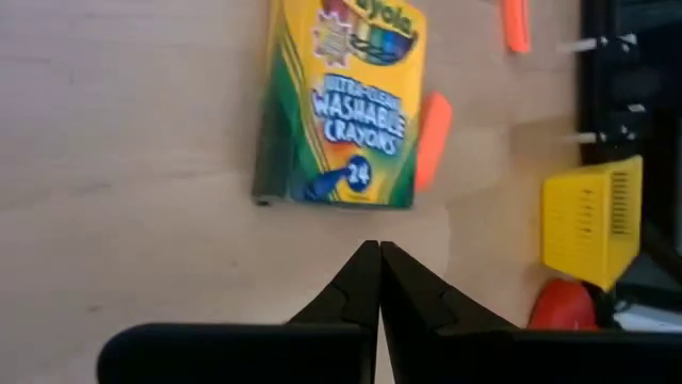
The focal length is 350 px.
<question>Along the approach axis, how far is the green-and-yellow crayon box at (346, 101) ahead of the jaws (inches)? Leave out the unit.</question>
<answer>2.1</answer>
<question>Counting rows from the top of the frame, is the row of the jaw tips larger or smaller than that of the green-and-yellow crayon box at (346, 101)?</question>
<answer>larger</answer>
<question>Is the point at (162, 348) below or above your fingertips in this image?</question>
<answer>below</answer>
